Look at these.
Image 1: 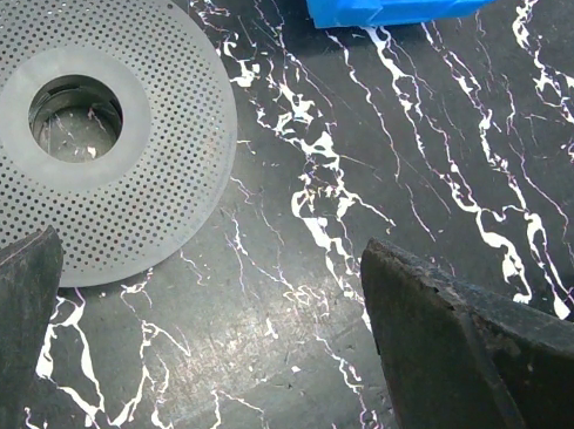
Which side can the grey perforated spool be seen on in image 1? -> Left.
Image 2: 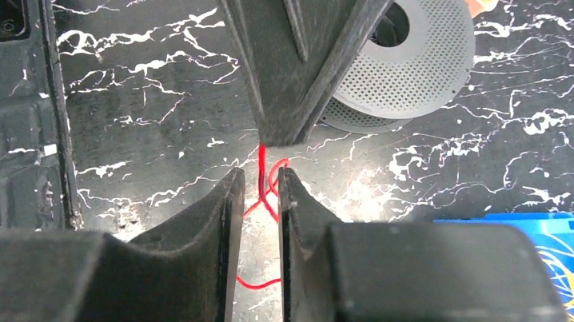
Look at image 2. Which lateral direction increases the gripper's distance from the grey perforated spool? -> Left.
